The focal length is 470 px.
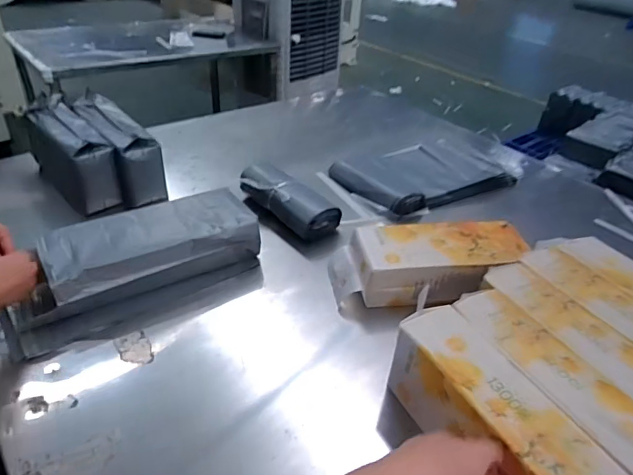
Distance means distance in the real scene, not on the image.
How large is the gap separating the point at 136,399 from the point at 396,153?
0.91 m

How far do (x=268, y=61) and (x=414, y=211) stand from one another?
1894 millimetres

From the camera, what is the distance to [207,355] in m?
0.72

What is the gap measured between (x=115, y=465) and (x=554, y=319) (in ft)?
1.99

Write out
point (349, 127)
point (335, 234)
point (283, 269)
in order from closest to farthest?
point (283, 269), point (335, 234), point (349, 127)

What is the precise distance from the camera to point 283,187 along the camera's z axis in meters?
1.01

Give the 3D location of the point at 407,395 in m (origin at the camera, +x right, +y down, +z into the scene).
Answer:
(0.127, 0.220, 0.645)

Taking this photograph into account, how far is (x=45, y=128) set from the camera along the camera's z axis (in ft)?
3.37

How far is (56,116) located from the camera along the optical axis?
107.5cm

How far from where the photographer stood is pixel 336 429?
2.076 ft

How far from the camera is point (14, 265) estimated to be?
0.72 m

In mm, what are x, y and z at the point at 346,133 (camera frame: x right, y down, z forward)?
(94, -313, 1465)

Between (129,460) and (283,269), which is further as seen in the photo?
(283,269)

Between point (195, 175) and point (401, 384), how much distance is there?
76.8 cm

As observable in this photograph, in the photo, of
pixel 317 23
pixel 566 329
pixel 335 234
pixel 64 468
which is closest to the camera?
pixel 64 468

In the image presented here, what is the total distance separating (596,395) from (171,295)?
65.5cm

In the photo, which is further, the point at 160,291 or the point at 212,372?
the point at 160,291

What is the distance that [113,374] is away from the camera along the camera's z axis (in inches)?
26.61

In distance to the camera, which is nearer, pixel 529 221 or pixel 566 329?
pixel 566 329

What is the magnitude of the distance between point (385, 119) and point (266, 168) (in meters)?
0.62

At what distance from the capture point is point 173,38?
244.9 centimetres

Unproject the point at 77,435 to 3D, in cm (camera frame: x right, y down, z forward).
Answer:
(-30.6, 25.3, 59.6)

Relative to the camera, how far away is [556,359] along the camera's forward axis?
1.926 ft
